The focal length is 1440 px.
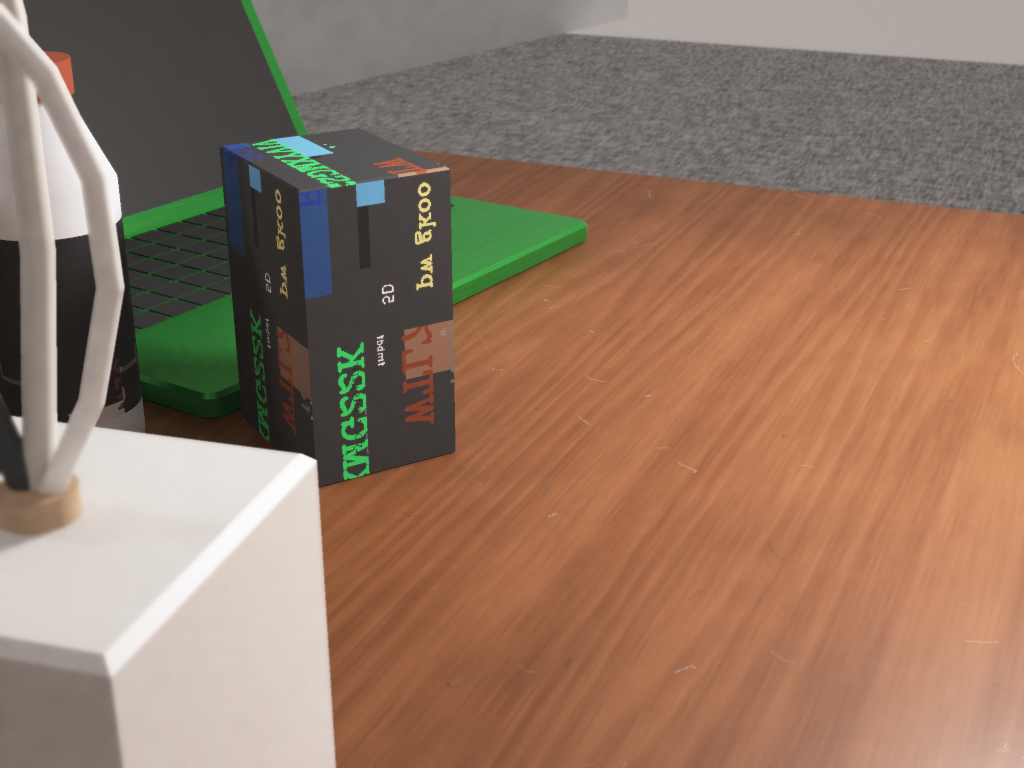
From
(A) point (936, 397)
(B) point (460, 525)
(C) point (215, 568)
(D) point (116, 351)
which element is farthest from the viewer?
(A) point (936, 397)

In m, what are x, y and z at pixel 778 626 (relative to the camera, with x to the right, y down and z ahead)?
(0.084, 0.076, 0.451)

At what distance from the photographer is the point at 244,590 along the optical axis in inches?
8.99

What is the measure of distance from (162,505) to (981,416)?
0.445 metres

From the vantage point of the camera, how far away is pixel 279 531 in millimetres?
239

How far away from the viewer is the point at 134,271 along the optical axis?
73.6cm

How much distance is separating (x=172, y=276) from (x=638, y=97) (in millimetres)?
3530

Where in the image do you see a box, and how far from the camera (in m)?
[342, 299], 0.517 m

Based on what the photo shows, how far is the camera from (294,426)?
1.791 feet

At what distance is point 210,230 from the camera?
79.9cm

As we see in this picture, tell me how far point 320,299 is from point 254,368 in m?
0.073

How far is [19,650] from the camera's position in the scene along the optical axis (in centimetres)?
19.5

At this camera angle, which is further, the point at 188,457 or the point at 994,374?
the point at 994,374

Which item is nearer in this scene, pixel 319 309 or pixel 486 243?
pixel 319 309

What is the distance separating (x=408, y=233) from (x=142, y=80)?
1.221 ft

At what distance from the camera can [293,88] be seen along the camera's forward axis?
13.634 ft

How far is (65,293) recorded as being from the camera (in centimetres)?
53.4

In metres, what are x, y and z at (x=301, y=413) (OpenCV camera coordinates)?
(-0.079, 0.011, 0.536)
